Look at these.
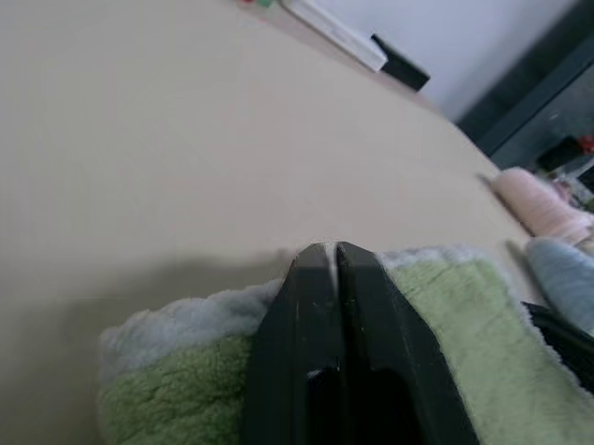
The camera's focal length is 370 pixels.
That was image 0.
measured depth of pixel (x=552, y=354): 13.4 cm
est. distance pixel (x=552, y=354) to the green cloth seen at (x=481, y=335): 3.5 cm
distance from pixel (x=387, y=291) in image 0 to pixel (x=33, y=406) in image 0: 6.6 cm
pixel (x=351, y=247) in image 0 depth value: 9.2 cm
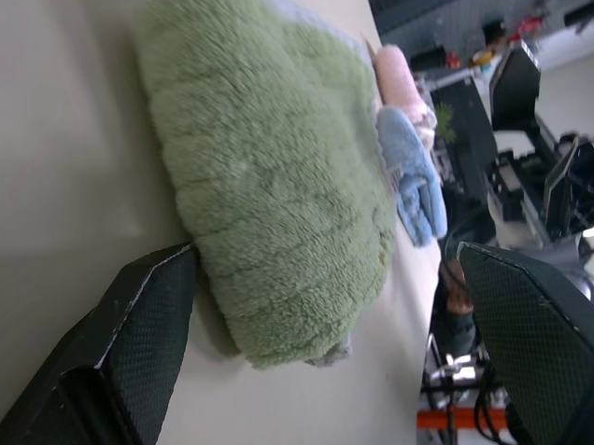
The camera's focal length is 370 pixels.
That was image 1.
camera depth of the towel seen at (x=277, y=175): 9.1 cm
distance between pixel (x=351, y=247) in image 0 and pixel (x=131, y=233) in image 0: 6.0 cm
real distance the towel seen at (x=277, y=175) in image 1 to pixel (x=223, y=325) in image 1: 4.2 cm
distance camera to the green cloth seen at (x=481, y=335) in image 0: 12.3 cm
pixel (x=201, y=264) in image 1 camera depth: 9.1 cm
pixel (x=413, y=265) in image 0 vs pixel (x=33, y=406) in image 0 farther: Pixel (x=413, y=265) in image 0
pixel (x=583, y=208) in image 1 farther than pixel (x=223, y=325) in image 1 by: 11.9 cm
